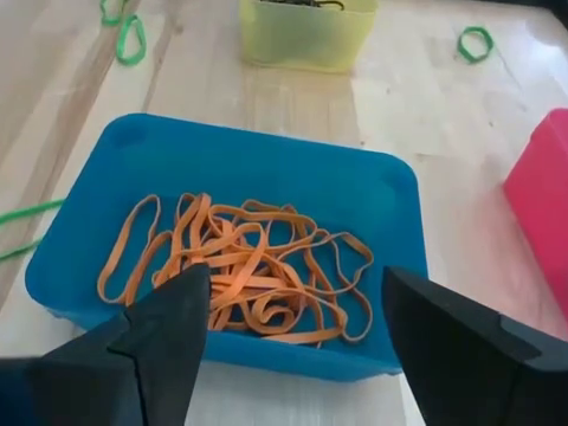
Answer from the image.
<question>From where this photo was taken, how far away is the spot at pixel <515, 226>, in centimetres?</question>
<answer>Looks like 31 centimetres.</answer>
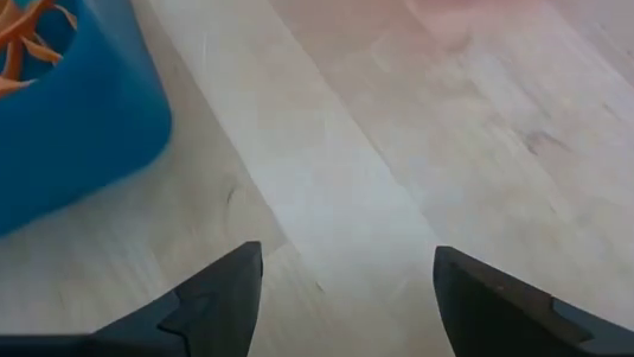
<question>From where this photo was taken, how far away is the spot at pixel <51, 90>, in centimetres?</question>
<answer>Looks like 10 centimetres.</answer>
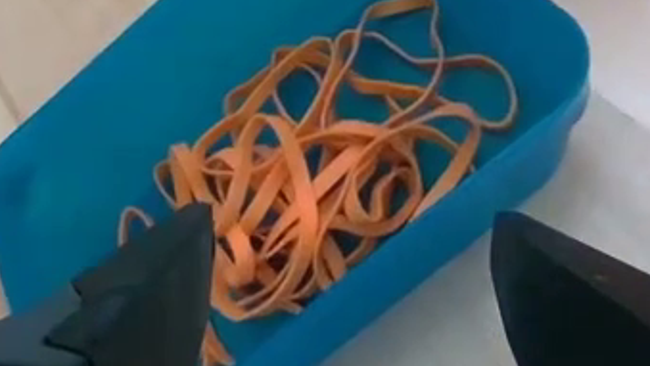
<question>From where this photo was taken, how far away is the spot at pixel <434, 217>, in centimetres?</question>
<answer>Looks like 16 centimetres.</answer>
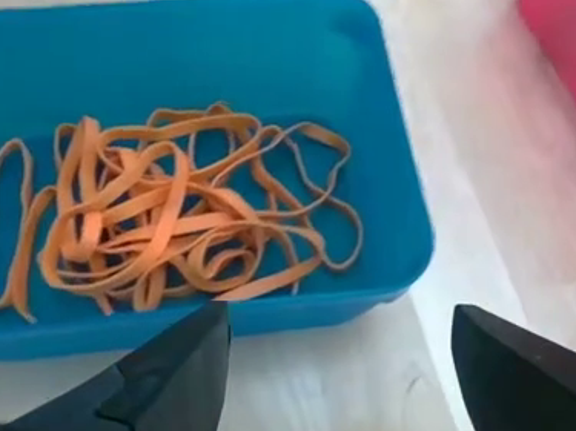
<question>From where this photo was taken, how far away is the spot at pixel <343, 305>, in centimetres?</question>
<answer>Looks like 16 centimetres.</answer>
